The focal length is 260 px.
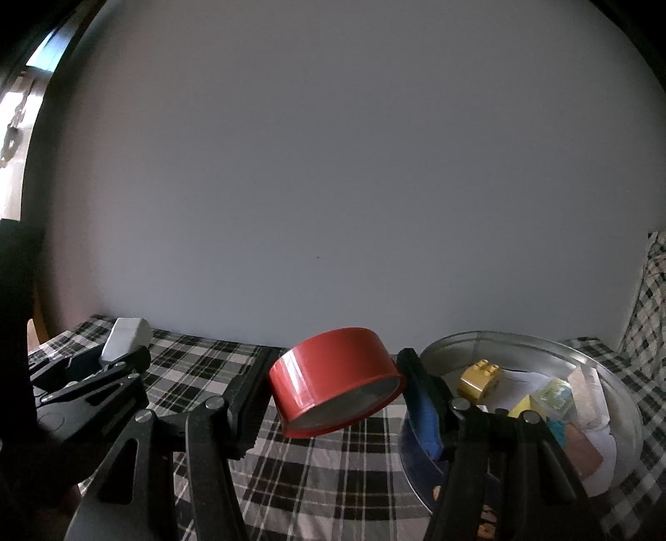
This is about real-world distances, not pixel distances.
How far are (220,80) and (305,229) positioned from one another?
0.938 ft

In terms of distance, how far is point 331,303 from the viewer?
1.157ft

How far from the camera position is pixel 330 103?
0.278 m

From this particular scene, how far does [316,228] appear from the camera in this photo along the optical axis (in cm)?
32.8

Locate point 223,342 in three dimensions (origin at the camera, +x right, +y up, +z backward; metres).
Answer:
(-0.174, -0.088, -0.364)

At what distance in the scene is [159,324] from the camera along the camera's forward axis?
0.384 metres

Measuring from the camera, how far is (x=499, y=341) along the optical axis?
0.279 m

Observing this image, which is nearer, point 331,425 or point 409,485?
point 331,425

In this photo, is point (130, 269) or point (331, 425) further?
point (130, 269)

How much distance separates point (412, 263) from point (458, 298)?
3.44 inches

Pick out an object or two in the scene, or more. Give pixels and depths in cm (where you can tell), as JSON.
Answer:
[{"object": "metal tin", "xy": [599, 371]}, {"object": "red tape roll", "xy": [333, 382], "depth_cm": 8.1}]

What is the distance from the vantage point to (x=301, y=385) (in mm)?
84

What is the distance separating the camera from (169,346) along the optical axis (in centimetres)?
32.8

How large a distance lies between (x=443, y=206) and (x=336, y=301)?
195 millimetres

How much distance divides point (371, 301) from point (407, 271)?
2.52 inches

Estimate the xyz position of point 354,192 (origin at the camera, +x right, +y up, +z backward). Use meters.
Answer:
(0.025, 0.120, -0.312)

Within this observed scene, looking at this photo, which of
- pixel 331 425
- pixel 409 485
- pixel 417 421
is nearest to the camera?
pixel 417 421

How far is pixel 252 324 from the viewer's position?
36.9 cm
